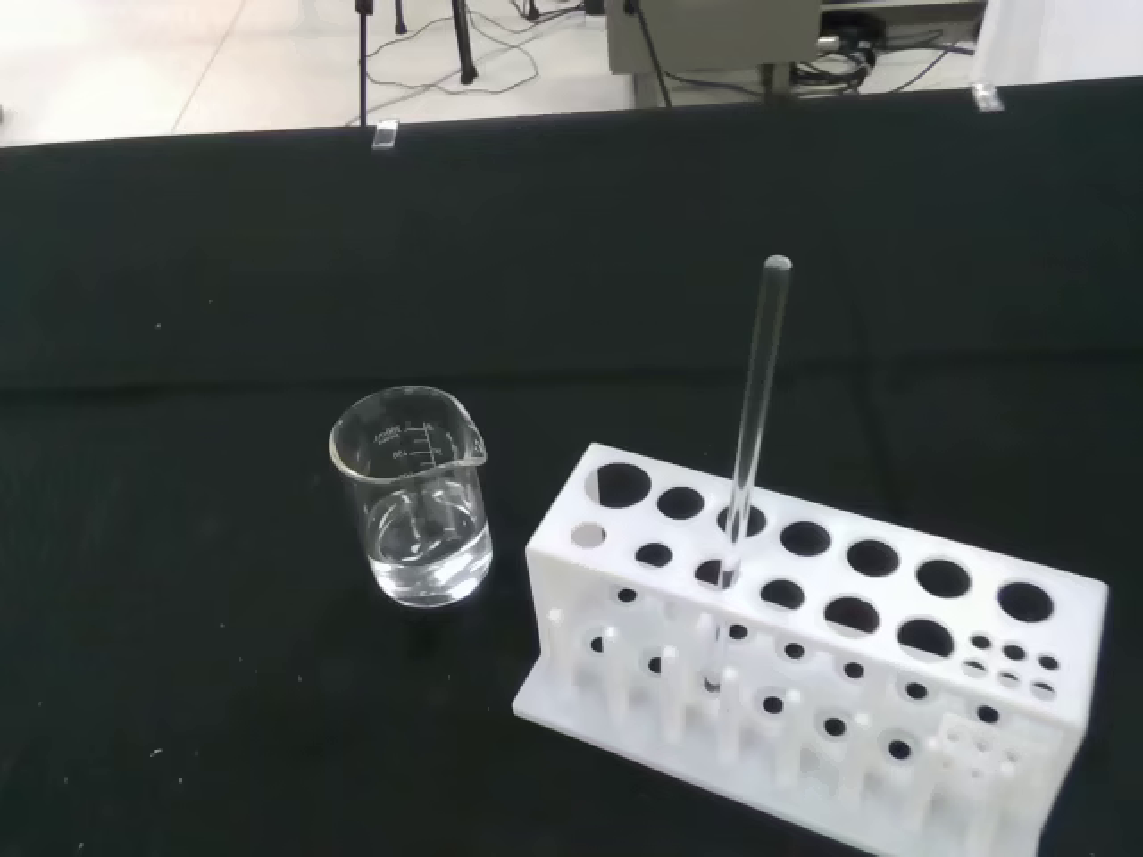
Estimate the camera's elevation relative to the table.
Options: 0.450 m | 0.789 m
0.450 m
